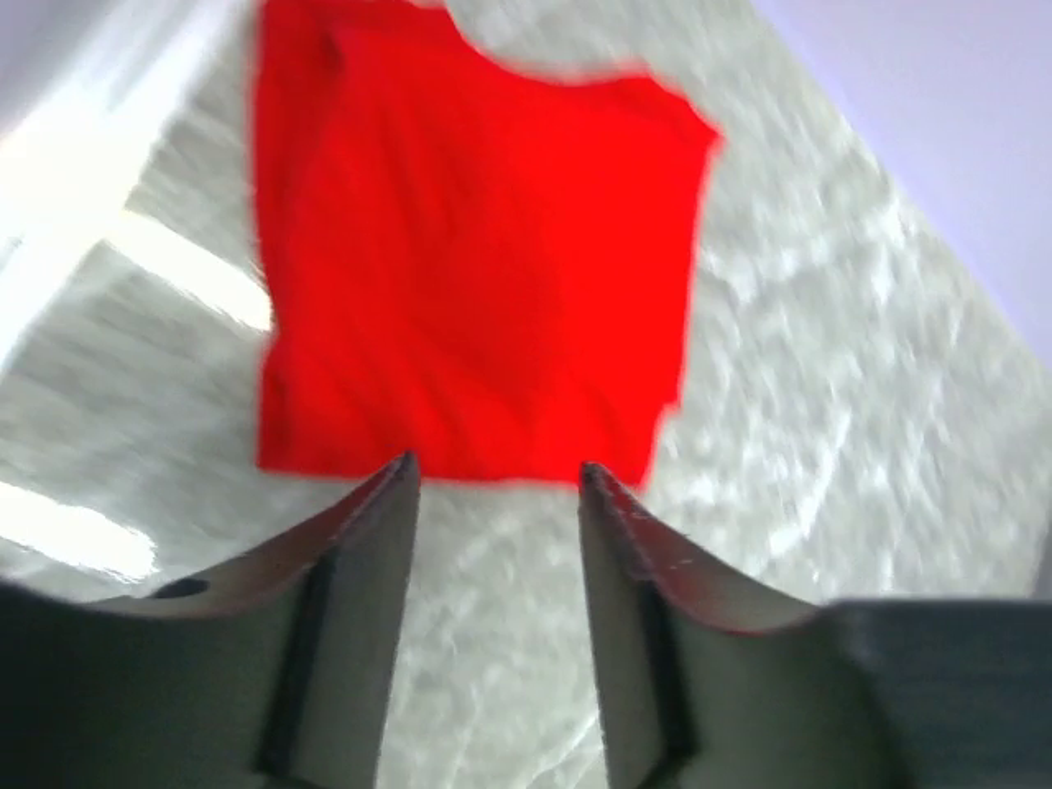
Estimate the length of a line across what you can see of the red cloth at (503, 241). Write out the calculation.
Physical size ≈ 23.1 cm
Edges: (258, 235), (692, 247)
Size in pixels = sqrt((692 - 258)^2 + (247 - 235)^2) = 434 px
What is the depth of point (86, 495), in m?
0.273
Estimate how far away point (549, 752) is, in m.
0.392
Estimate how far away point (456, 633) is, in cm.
35.6
